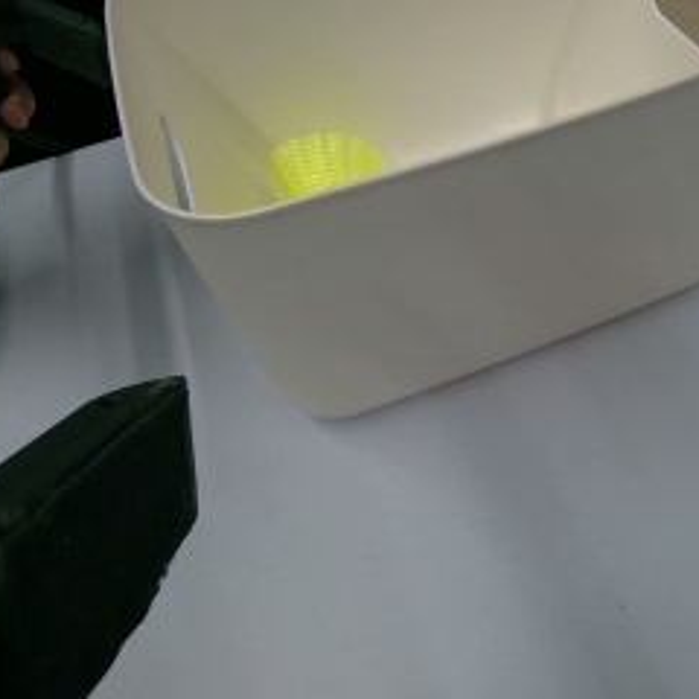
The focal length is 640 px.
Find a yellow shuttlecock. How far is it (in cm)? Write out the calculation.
Position in the image: (321, 161)
Edge pixels: (271, 175), (372, 146)
Size in pixels = sqrt((372 - 271)^2 + (175 - 146)^2) = 105 px
True size ≈ 5.6 cm
Depth = focal length * true size / size in pixels = 640 * 5.6 / 105 = 34.1 cm
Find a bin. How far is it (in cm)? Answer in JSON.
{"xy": [569, 120], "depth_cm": 19.3}
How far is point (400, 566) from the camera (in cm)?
26.9
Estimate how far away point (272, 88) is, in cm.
33.9
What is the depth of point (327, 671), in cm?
24.9
